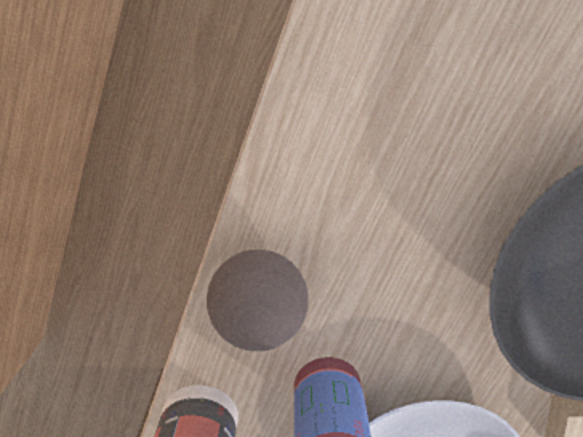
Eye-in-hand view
Looking at the block at pixel (580, 428) and the ball at pixel (257, 300), what sits nearer the lens is the ball.
By my estimate, point (546, 274) is 0.38 m from the camera.
Relative to the camera, point (258, 392) sits at a depth of 0.42 m.
Of point (133, 68) and point (550, 248), the more remote from the camera is point (133, 68).
The direct distance between the block at pixel (580, 428) and the ball at pixel (257, 300) works out to 0.28 m.
